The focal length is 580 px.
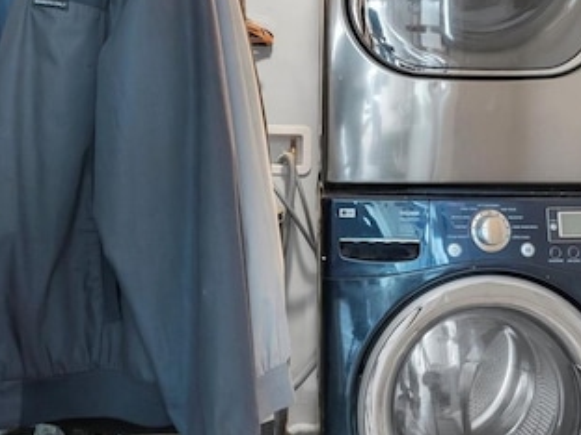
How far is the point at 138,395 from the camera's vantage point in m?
0.93

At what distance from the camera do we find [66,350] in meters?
0.90

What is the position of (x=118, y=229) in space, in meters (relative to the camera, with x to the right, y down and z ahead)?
(-0.23, 0.01, 0.83)

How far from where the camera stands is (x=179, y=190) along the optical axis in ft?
2.75

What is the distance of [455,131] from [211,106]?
0.56 metres

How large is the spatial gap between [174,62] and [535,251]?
2.38 ft

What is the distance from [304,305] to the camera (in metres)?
1.88

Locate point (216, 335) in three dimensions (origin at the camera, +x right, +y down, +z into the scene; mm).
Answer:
(-92, 151, 798)

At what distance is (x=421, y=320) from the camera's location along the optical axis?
1.07m

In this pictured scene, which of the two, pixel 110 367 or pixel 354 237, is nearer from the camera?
pixel 110 367

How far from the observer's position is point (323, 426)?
112 centimetres

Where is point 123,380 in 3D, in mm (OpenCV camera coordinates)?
(-240, 237, 930)

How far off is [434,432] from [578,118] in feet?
2.41

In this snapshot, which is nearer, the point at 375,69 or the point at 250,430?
the point at 250,430

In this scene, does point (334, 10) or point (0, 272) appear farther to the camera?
point (334, 10)

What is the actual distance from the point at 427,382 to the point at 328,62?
0.72m

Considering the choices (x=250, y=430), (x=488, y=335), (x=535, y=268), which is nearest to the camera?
(x=250, y=430)

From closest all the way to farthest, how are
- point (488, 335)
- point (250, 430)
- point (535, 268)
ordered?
point (250, 430) < point (535, 268) < point (488, 335)

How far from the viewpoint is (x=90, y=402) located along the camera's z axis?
36.9 inches

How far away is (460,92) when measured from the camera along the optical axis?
1140mm

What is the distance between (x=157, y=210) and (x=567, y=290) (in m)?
0.75

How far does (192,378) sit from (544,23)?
976 millimetres

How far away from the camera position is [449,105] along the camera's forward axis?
3.75 ft
